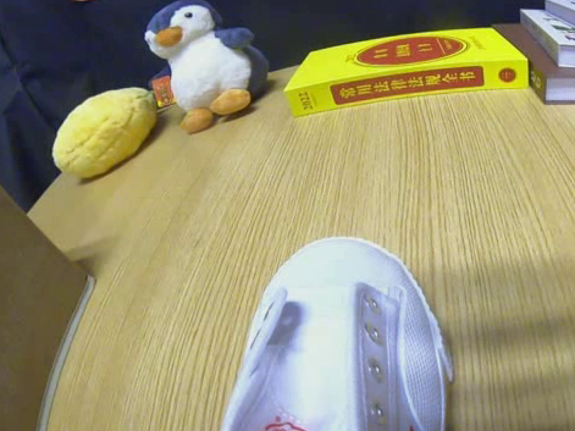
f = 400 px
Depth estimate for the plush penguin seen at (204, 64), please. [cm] 48.4 centimetres
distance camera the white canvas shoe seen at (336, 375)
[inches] 4.7 inches
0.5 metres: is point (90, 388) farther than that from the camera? No
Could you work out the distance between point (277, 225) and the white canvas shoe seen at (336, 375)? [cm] 18.2 centimetres
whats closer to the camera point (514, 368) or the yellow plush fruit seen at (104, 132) Point (514, 368)
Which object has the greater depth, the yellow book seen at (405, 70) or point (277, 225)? The yellow book seen at (405, 70)
